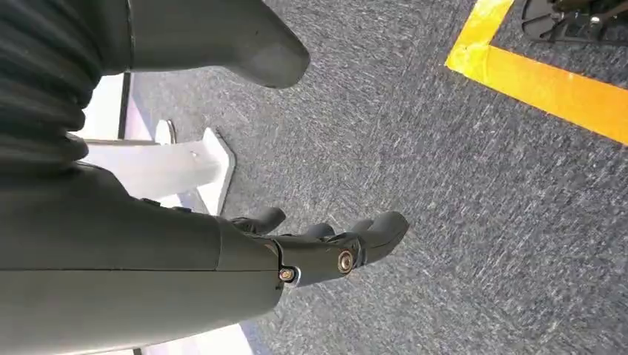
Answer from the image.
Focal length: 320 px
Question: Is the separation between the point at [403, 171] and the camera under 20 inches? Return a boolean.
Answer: false

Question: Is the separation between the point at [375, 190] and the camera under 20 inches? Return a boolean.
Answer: false

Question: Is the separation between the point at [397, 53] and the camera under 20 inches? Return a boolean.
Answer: false

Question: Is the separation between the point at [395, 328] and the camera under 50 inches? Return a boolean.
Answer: true

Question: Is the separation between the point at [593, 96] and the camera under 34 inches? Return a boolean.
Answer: true

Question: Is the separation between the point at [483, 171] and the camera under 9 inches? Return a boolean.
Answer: false

